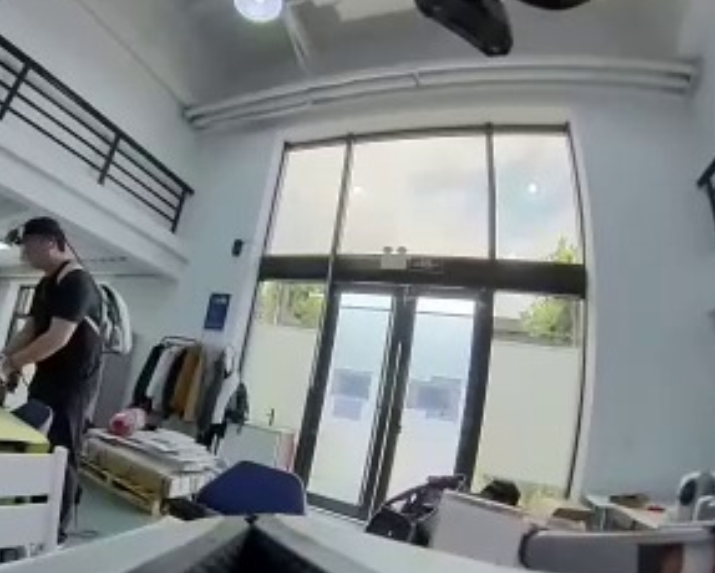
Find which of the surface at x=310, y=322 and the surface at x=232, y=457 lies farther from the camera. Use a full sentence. Of the two, the surface at x=310, y=322 and the surface at x=232, y=457, the farther is the surface at x=310, y=322.
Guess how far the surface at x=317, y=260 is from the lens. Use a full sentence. Looking through the camera, the surface at x=317, y=260 is about 14.2 feet away.
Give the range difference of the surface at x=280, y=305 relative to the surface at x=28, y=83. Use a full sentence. Seen from the camera, the surface at x=280, y=305 lies further off than the surface at x=28, y=83 by about 6.0 feet.
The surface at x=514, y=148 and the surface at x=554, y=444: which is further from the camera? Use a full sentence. Out of the surface at x=514, y=148 and the surface at x=554, y=444, the one further from the camera is the surface at x=514, y=148.
